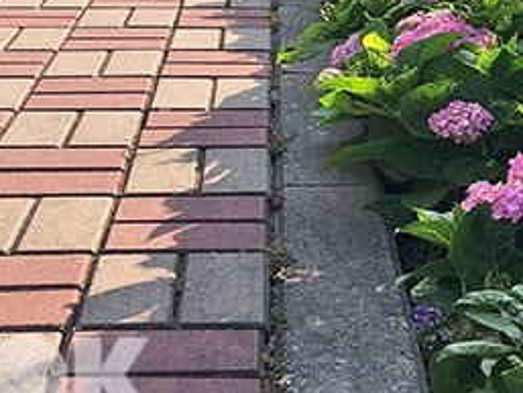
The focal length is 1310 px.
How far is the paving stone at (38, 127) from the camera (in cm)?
343.9
